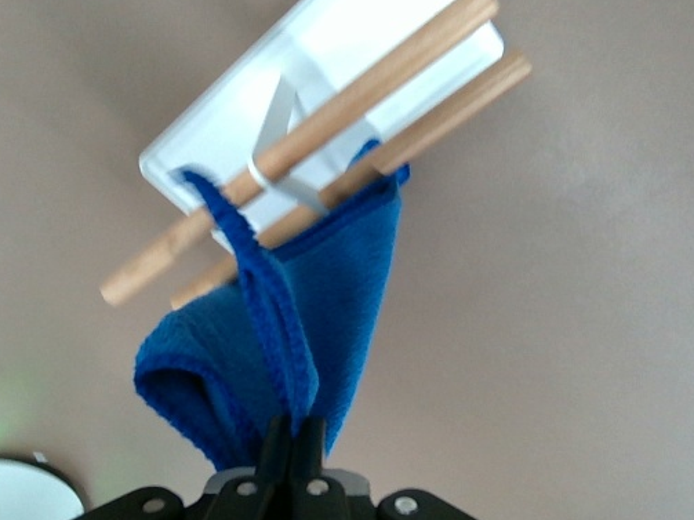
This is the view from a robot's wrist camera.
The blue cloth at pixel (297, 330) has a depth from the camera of 16.1 centimetres.
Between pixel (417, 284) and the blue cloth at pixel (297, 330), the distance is 29.6 centimetres.
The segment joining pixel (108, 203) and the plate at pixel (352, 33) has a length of 22.0 centimetres.
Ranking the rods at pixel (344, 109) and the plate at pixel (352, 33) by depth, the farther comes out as the plate.
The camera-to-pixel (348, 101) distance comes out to 23.2 centimetres.
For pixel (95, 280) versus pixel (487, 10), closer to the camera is pixel (487, 10).
